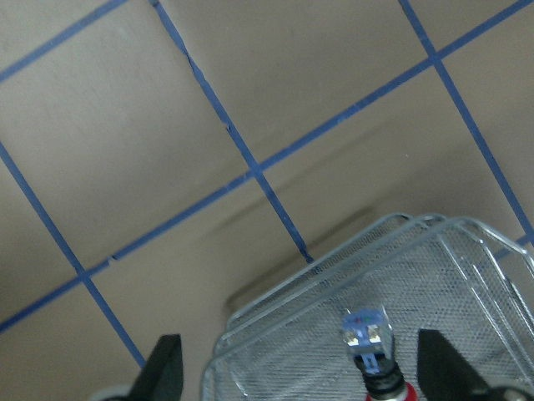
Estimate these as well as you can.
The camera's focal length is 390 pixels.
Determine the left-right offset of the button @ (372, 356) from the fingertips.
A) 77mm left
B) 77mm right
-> B)
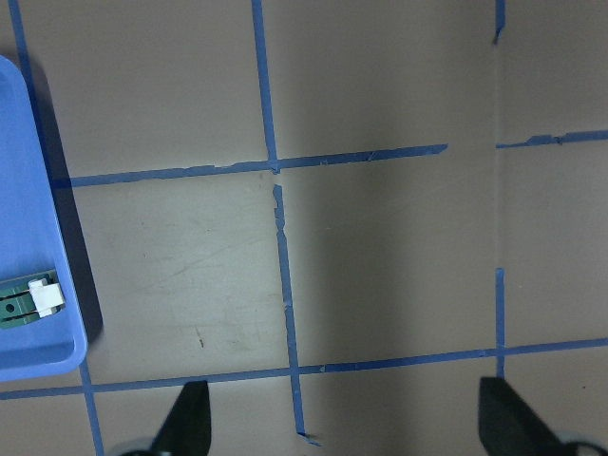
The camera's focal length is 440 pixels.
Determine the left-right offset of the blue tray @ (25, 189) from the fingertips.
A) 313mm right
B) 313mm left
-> B)
